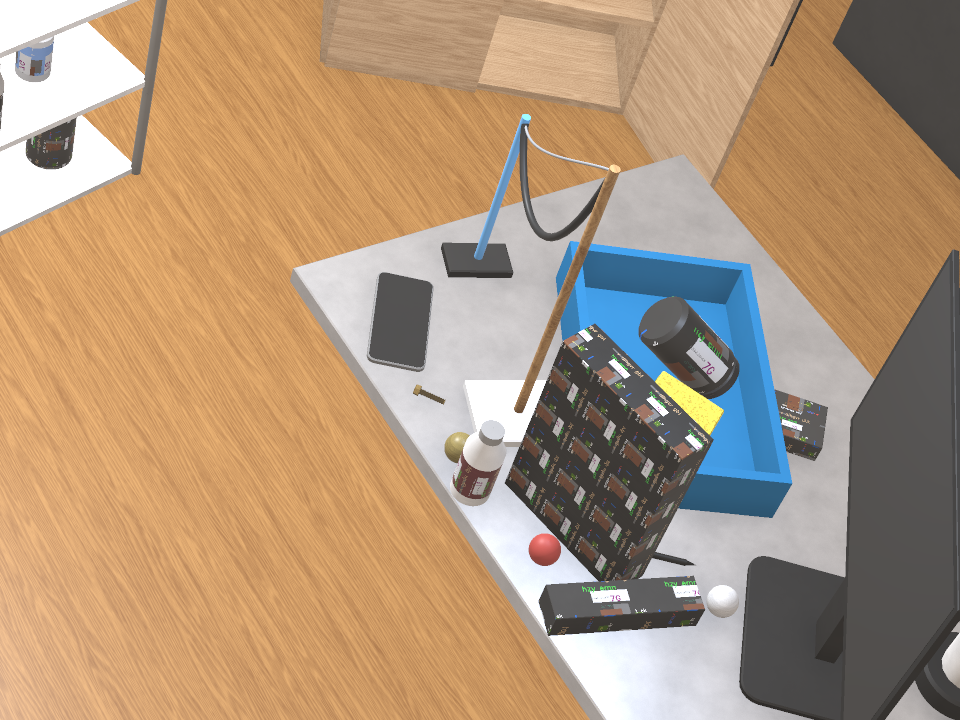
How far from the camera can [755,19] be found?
3.594 metres

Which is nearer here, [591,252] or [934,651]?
[934,651]

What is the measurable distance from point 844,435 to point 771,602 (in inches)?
13.01

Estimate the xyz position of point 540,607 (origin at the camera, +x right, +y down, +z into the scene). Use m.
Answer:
(0.073, 0.298, 2.416)

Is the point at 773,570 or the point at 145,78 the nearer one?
the point at 773,570

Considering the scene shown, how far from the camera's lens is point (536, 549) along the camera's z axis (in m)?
2.434

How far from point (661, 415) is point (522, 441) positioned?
0.239 meters

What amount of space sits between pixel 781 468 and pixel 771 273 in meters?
0.433

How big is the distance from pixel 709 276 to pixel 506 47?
142.0 centimetres

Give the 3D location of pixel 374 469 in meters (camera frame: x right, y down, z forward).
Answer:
(-0.174, 0.181, 3.318)

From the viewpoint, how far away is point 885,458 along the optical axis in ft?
7.727

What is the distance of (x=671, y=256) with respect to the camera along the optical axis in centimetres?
276.0

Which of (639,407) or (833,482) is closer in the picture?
(639,407)

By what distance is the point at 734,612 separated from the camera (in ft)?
8.060

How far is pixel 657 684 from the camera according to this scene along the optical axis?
7.828 ft

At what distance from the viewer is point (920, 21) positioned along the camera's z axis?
4.136m

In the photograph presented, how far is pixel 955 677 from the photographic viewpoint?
2.440 m
